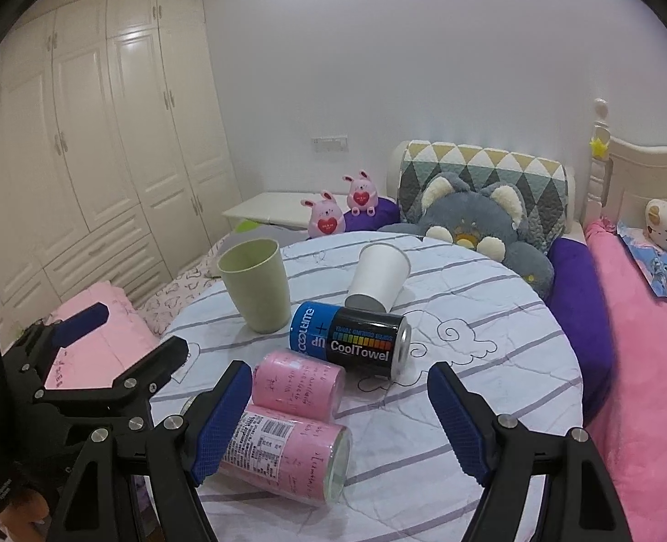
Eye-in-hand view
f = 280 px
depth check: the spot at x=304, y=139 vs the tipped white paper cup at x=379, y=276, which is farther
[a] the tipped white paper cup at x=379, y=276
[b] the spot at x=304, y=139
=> b
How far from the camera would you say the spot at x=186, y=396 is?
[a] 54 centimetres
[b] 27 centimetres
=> b
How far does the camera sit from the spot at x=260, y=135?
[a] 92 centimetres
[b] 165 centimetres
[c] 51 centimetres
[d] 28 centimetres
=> b
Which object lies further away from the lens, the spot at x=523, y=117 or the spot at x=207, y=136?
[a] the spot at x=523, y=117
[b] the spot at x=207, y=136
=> b
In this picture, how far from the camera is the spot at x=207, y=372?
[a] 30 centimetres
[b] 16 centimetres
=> a
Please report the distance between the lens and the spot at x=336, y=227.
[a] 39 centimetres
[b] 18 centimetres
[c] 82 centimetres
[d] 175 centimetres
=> c
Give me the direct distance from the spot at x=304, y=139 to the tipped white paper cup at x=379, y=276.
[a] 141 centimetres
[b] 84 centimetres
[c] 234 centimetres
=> a
